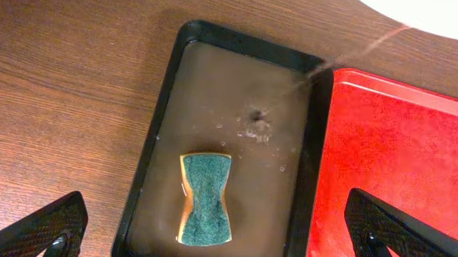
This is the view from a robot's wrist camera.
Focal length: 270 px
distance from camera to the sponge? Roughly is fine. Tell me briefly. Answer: Depth: 27 centimetres.
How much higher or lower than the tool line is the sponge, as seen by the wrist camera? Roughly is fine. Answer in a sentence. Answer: Moving 15 centimetres down aligns it.
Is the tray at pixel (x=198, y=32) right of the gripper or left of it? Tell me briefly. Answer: Looks like left.
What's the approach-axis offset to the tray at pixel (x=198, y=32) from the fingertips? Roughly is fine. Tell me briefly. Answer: Around 26 centimetres forward.
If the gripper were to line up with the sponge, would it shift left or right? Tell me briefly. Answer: Looks like left.
